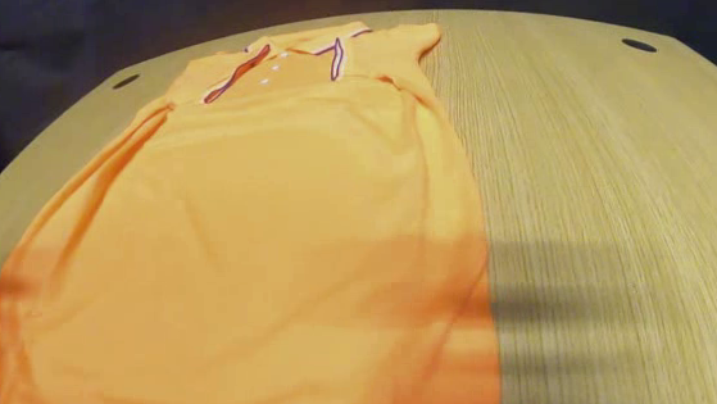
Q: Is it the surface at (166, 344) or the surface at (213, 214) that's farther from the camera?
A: The surface at (213, 214)
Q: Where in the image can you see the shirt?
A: (259, 253)
